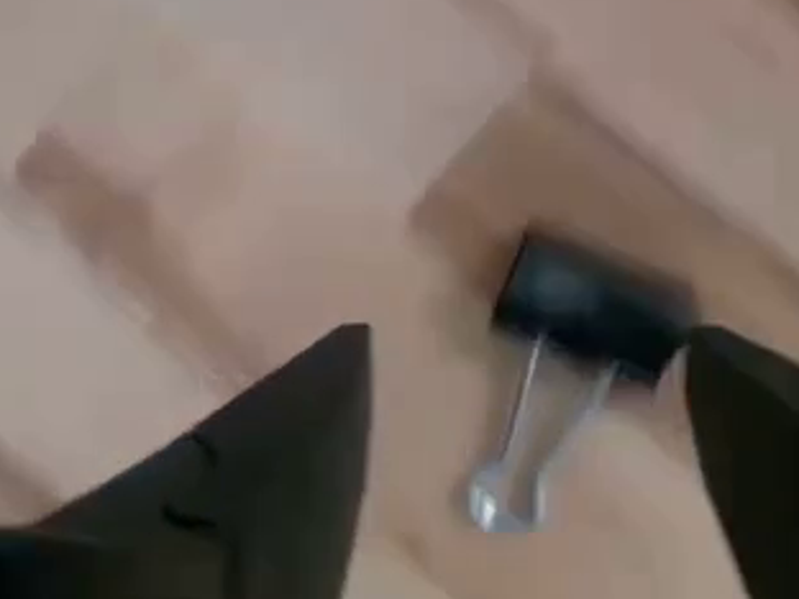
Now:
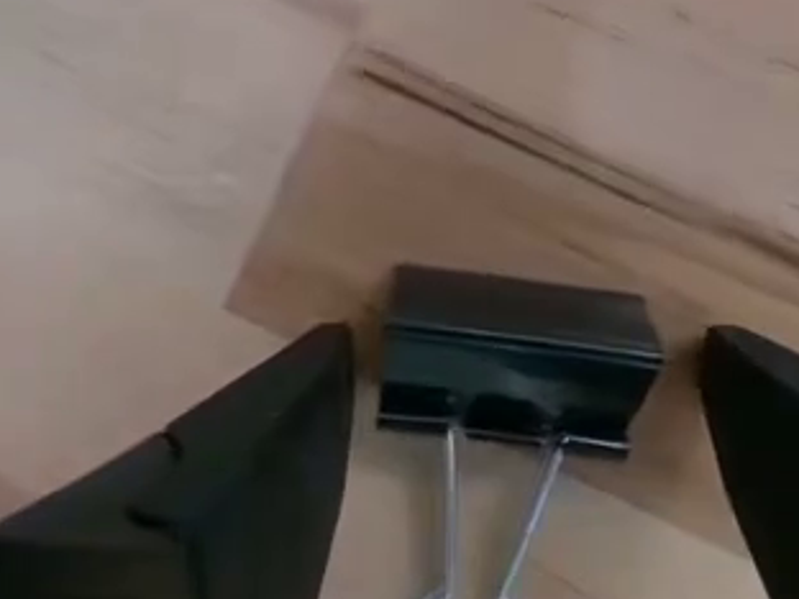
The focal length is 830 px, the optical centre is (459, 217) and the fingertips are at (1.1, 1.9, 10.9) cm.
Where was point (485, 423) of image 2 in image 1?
[561, 345]
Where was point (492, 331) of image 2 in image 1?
[580, 285]
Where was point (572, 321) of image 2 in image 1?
[636, 291]
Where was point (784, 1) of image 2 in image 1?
out of view
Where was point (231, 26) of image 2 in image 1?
[459, 36]
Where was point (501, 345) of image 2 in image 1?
[583, 296]
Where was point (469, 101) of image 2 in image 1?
[608, 120]
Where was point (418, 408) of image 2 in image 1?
[518, 324]
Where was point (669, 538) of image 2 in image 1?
[670, 465]
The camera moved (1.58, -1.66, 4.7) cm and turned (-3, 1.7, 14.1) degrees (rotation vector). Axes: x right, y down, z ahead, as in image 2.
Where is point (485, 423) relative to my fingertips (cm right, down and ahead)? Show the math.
Match in image 1: (561, 345)
Lens distortion: small
With the camera's turn undone = (561, 345) rotated by (3, -1.7, -14.1) degrees = (558, 276)
Shift in y = 276 - 423 = -147 px
Pixels from centre = 276 - 217 = 59 px
Depth = (focal length × move down - pixels from centre × move ahead) / shift = (830 × (-1.66) - 59 × 4.7) / (-147) = (-1377.8 - 277.3) / (-147) = -1655.1 / (-147) = 11.3 cm
Right of the camera = (x - centre x) × depth / focal length = (485 - 459) × 11.3 / 830 = 0.4 cm
Down from the camera = (y - centre y) × depth / focal length = (423 - 217) × 11.3 / 830 = 2.8 cm
From the fingertips = (right, down, depth) - fingertips = (0.4, 2.8, 11.3) - (1.1, 1.9, 10.9) = (-0.7, 0.9, 0.4) cm
If I closed now, would that point be between the fingertips? maybe
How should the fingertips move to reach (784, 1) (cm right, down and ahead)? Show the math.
Match in image 1: out of view, so can't triangulate
Depth ≈ 10.5 cm
Right of the camera = (x - centre x) × depth / focal length = (784 - 459) × 10.5 / 830 = 4.1 cm
Down from the camera = (y - centre y) × depth / focal length = (1 - 217) × 10.5 / 830 = -2.7 cm
From the fingertips = (right, down, depth) - fingertips = (4.1, -2.7, 10.5) - (1.1, 1.9, 10.9) = (3.0, -4.6, -0.4) cm
If I closed now, would that point be between the fingertips? no
